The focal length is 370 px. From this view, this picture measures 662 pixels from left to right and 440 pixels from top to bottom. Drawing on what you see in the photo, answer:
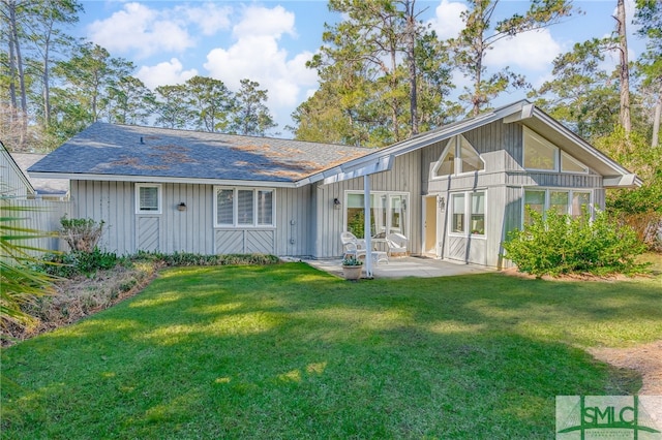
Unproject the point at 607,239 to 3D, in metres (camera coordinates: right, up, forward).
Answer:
(6.39, -0.44, 8.48)

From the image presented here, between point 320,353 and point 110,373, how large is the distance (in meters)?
2.06

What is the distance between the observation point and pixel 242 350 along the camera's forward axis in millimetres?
4086

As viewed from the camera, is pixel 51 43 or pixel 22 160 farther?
pixel 51 43

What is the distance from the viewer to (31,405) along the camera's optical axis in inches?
118

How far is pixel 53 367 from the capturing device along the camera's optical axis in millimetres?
3654

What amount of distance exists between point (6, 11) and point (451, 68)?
81.4ft

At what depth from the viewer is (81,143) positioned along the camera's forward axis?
1091 centimetres

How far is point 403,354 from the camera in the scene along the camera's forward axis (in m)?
4.01

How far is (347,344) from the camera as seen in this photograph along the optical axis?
168 inches

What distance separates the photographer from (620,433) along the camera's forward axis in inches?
107

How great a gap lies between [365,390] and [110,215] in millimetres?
8934

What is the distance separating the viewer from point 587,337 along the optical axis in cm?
461

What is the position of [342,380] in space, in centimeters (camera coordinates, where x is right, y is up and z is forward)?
(11, -150, 342)

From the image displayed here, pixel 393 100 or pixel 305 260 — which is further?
pixel 393 100

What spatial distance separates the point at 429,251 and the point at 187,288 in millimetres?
7945

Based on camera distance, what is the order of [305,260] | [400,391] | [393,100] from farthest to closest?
[393,100] > [305,260] > [400,391]

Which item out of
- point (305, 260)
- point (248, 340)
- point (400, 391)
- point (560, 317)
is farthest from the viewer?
point (305, 260)

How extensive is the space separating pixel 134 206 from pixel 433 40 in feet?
59.4

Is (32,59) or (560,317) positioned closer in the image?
(560,317)

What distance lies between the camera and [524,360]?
385 cm

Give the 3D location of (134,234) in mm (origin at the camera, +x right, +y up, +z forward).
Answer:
(-5234, -400, 9812)

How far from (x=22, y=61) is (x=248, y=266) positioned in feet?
72.3
